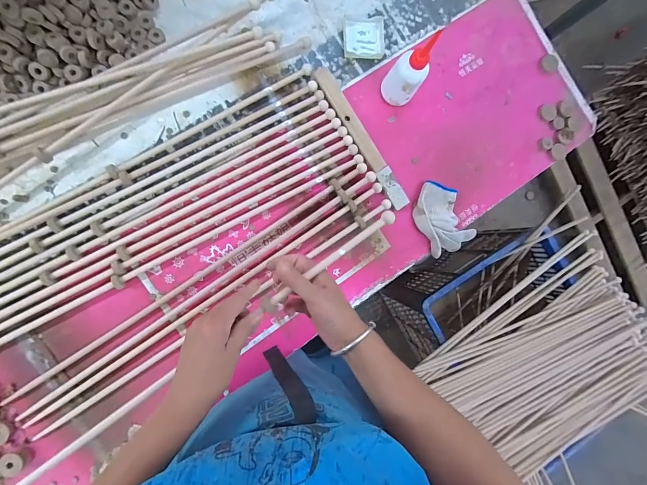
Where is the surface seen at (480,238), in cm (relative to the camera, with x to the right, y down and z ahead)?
(55.3, -1.4, 111.7)

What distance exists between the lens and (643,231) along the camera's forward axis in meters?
1.371

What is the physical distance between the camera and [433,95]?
2.041 ft

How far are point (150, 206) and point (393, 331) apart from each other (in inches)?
41.19

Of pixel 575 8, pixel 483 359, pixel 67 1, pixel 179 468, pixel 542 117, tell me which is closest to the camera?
pixel 179 468

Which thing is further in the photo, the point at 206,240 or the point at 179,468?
the point at 206,240

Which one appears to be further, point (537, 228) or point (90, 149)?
point (537, 228)

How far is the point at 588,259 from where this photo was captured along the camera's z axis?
0.954 metres

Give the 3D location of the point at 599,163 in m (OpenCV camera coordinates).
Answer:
(1.131, -0.324, 1.297)

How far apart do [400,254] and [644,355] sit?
89.0 centimetres

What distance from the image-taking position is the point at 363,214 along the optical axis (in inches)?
23.56

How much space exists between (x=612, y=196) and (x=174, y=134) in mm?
1594

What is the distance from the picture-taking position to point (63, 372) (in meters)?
0.519

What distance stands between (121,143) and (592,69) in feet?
5.965

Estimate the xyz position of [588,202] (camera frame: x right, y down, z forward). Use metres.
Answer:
(1.106, -0.166, 1.321)

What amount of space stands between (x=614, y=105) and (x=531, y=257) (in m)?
0.803

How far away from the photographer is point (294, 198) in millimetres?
582

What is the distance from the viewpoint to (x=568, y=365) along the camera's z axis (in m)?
0.915

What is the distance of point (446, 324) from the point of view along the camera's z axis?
49.18 inches

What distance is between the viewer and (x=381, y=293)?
1.250 meters

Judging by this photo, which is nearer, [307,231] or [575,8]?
[307,231]

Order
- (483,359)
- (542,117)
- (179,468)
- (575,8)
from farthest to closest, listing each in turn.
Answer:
(483,359) > (575,8) > (542,117) > (179,468)

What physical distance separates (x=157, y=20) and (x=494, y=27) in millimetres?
638
